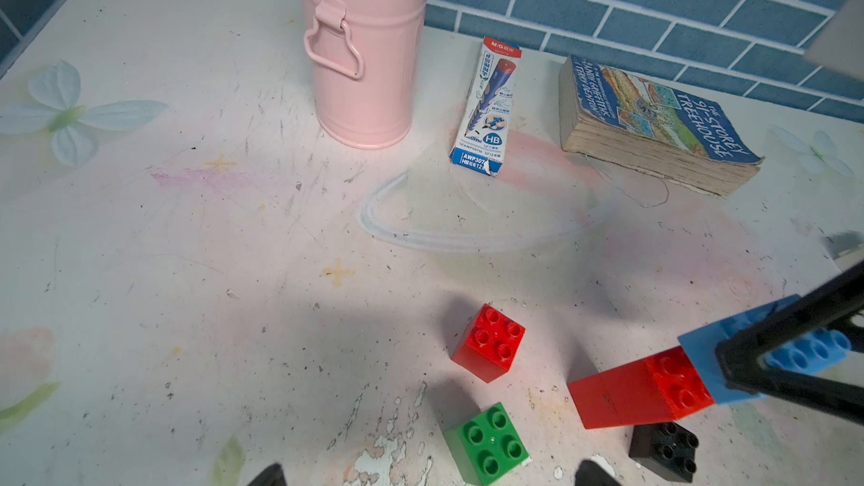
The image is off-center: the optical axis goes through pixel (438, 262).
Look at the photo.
What is the vector from the point where the gripper's fingertips close together to the book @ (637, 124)? Camera axes: x right, y down, z forward. Unit: cm.
(21.6, -20.7, 23.8)

